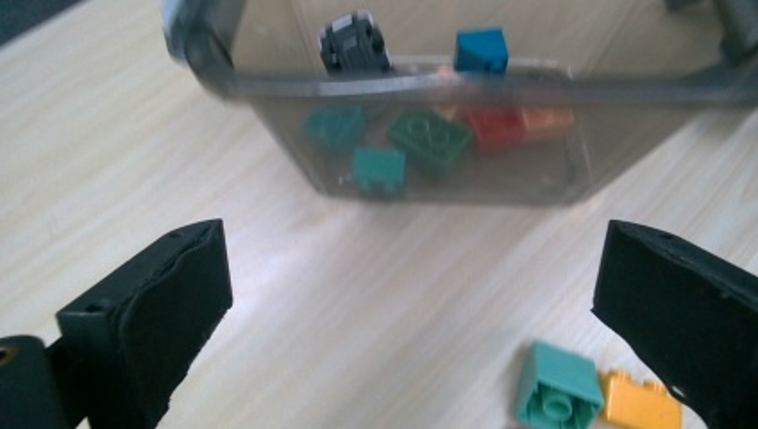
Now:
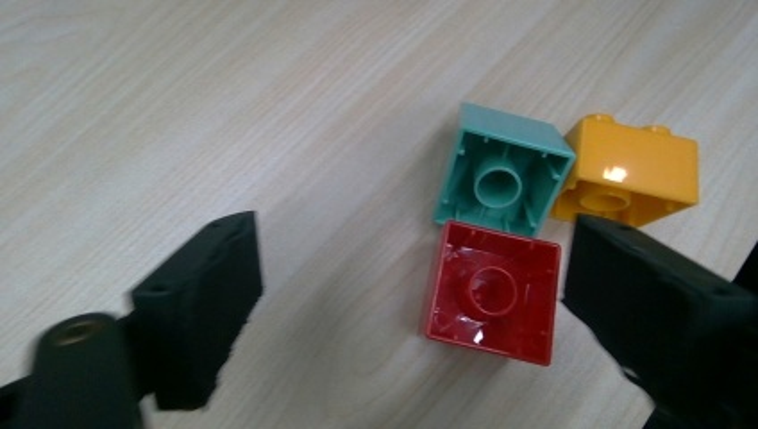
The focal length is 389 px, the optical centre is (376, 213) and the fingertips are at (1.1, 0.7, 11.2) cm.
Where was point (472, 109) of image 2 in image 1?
[541, 350]
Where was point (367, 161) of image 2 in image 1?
[473, 366]
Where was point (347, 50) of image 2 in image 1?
[460, 284]
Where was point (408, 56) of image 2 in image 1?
[498, 291]
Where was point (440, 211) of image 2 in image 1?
[520, 416]
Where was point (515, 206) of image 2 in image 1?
[568, 414]
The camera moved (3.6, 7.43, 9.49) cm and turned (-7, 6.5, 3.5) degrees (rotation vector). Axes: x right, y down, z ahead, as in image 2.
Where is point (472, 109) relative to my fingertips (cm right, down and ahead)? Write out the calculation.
Same point in image 1: (541, 350)
Lens distortion: small
Without the rotation = (541, 350) rotated by (7, -6.5, -3.5) degrees = (493, 286)
Parallax in y = 286 - 109 = 177 px
Pixels from centre = 286 - 213 = 73 px
Depth = (focal length × move down - pixels from centre × move ahead) / parallax = (389 × 7.43 - 73 × 9.49) / 177 = (2890.27 - 692.77) / 177 = 2197.5 / 177 = 12.4 cm
Right of the camera = (x - centre x) × depth / focal length = (472 - 376) × 12.4 / 389 = 3.1 cm
Down from the camera = (y - centre y) × depth / focal length = (109 - 213) × 12.4 / 389 = -3.3 cm
From the fingertips = (right, down, depth) - fingertips = (3.1, -3.3, 12.4) - (1.1, 0.7, 11.2) = (2.0, -4.0, 1.2) cm
Would closing now pinch that exact spot? no
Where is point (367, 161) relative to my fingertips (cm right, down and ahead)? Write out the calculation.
Same point in image 1: (473, 366)
Lens distortion: small
Without the rotation = (473, 366) rotated by (7, -6.5, -3.5) degrees = (432, 306)
Parallax in y = 306 - 161 = 145 px
Pixels from centre = 306 - 213 = 93 px
Depth = (focal length × move down - pixels from centre × move ahead) / parallax = (389 × 7.43 - 93 × 9.49) / 145 = (2890.27 - 882.57) / 145 = 2007.7 / 145 = 13.8 cm
Right of the camera = (x - centre x) × depth / focal length = (367 - 376) × 13.8 / 389 = -0.3 cm
Down from the camera = (y - centre y) × depth / focal length = (161 - 213) × 13.8 / 389 = -1.8 cm
From the fingertips = (right, down, depth) - fingertips = (-0.3, -1.8, 13.8) - (1.1, 0.7, 11.2) = (-1.4, -2.5, 2.6) cm
Would closing now pinch that exact spot? no
